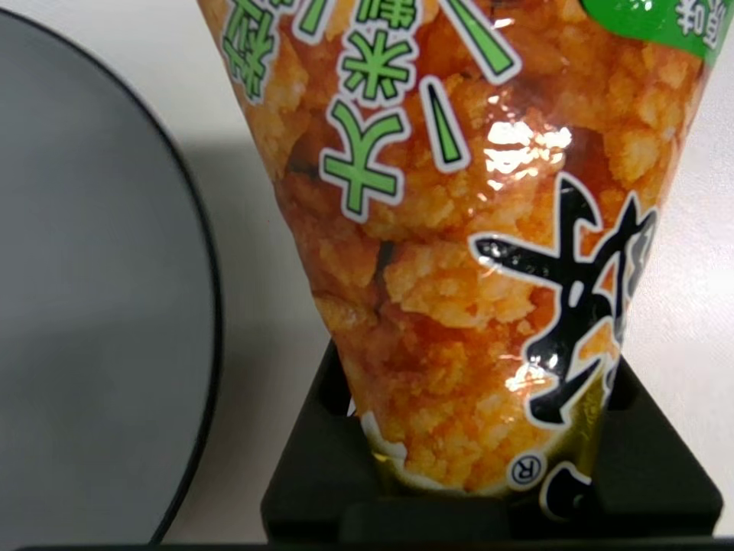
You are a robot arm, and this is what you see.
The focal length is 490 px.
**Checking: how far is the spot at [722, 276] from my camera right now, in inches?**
6.3

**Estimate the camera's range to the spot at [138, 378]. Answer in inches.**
7.0

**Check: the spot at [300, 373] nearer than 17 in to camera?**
yes

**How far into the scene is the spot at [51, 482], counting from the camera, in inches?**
7.1

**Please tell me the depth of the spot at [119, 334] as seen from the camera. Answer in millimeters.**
183

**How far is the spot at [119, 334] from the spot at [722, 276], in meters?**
0.213

